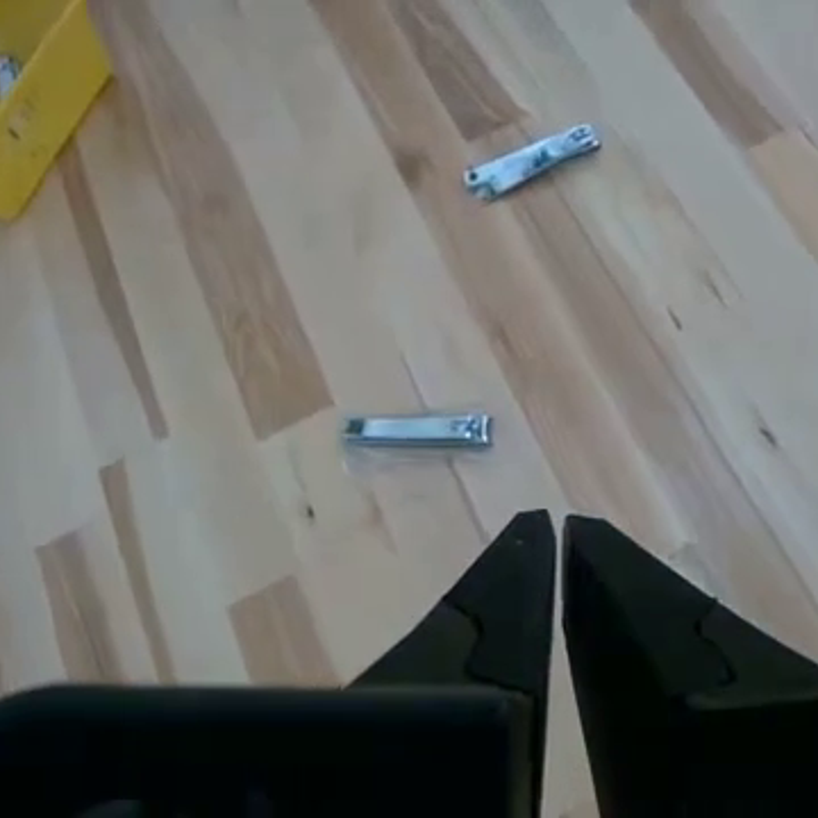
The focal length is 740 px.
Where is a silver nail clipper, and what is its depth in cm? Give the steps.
Pixel: (514, 169)
Edges: (469, 188), (598, 137)
Size in the image = √((598 − 469)² + (188 − 137)²) = 139 px
Real size ≈ 7.8 cm
Distance from the camera = focal length × real size ÷ size in the image = 740 × 7.8 ÷ 139 = 41.5 cm
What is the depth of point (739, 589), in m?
0.34
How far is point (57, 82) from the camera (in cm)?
44.3
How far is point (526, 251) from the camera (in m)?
0.41
